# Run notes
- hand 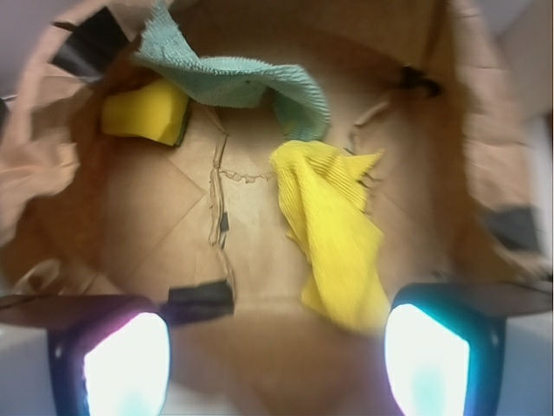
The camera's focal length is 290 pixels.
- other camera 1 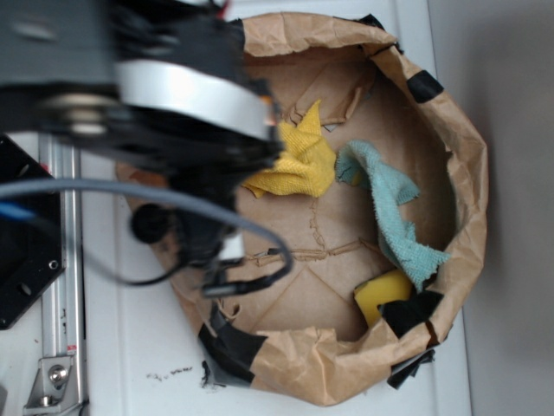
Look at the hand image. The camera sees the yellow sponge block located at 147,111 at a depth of 182 millimetres.
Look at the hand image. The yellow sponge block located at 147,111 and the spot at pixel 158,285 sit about 115 millimetres from each other.
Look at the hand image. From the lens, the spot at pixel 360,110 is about 200 millimetres away.
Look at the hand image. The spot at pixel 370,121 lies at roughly 200 millimetres from the camera.
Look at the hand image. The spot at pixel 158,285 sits 190 millimetres from the camera.
